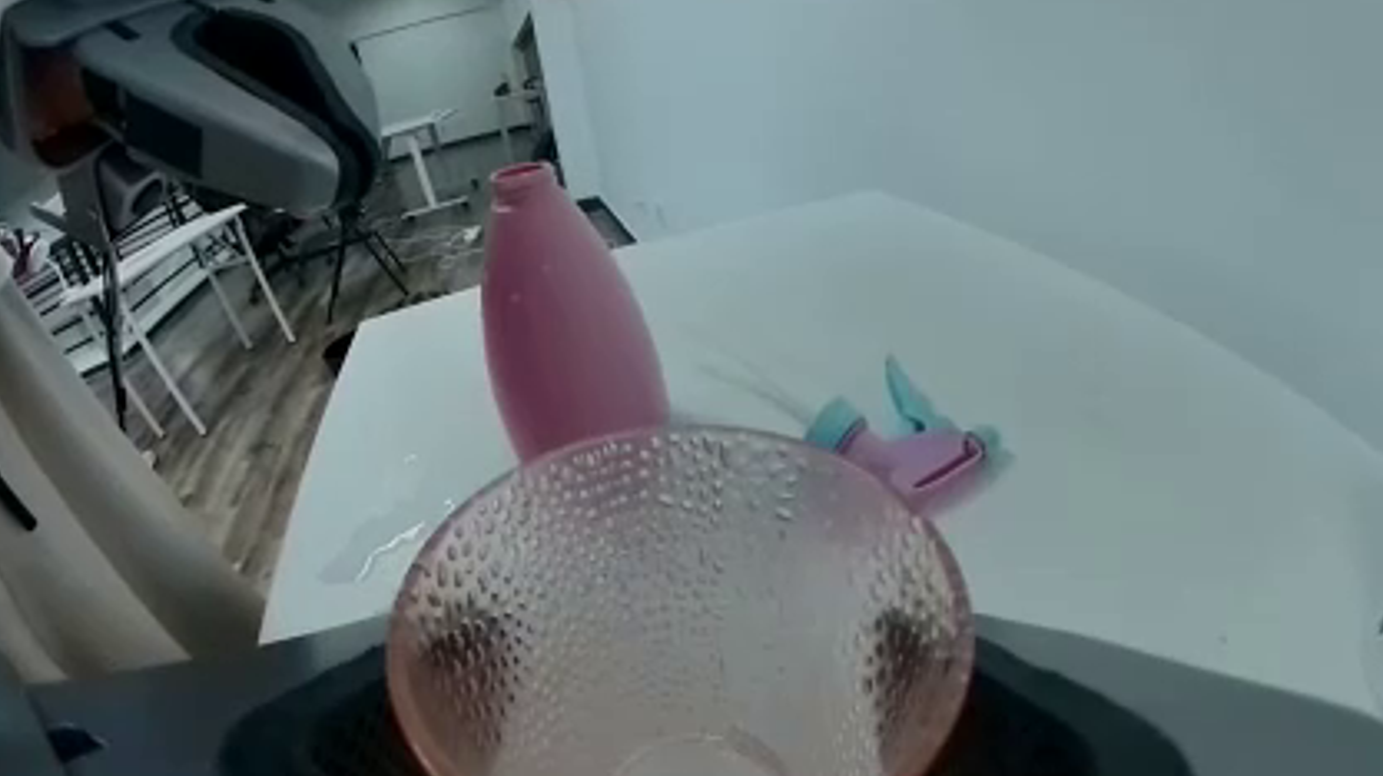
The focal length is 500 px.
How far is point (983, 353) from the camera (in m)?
0.292
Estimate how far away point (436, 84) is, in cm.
413.7
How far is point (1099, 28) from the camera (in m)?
0.298
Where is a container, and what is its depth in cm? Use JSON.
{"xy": [558, 339], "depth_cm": 20.1}
